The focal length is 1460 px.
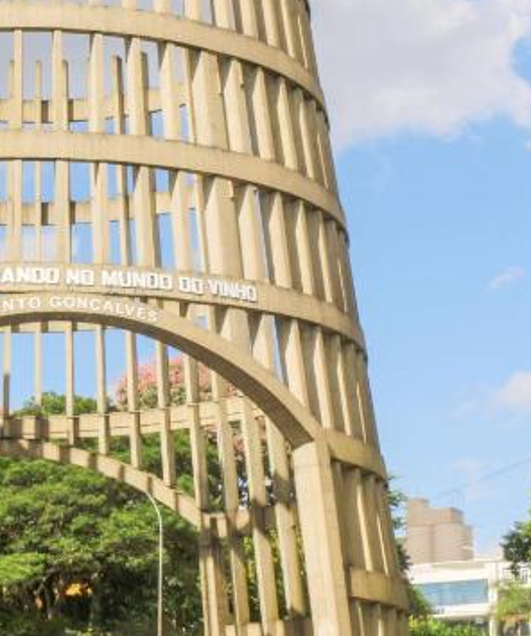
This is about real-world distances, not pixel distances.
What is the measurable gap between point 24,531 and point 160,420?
98.5 ft

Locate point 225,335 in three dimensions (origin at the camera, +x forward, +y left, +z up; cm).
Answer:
(3184, 88, -39)

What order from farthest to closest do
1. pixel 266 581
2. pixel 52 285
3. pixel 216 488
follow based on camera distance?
1. pixel 216 488
2. pixel 266 581
3. pixel 52 285

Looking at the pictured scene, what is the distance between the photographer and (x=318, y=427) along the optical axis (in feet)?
103

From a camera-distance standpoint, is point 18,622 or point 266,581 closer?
point 266,581

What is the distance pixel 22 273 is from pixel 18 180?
2498 millimetres

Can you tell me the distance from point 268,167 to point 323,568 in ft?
30.1

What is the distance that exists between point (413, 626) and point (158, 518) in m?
27.1

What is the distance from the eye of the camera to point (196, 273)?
3144 centimetres

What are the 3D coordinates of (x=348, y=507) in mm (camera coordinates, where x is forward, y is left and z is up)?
(32733, -1861, -4240)

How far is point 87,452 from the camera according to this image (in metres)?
42.5

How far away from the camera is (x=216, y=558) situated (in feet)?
134

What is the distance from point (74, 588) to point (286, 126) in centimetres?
4568

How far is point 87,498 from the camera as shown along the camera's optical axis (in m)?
68.8

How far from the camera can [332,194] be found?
36.5m

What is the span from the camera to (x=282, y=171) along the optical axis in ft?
111

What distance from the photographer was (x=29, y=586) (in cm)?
7358

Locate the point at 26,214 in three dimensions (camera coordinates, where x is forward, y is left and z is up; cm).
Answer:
(4340, 715, 310)

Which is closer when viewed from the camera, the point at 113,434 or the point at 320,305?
the point at 320,305

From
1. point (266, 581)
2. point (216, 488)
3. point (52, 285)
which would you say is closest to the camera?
point (52, 285)

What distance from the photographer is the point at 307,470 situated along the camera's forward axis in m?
31.3

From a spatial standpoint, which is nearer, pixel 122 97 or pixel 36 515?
pixel 122 97

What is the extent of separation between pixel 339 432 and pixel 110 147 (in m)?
8.14
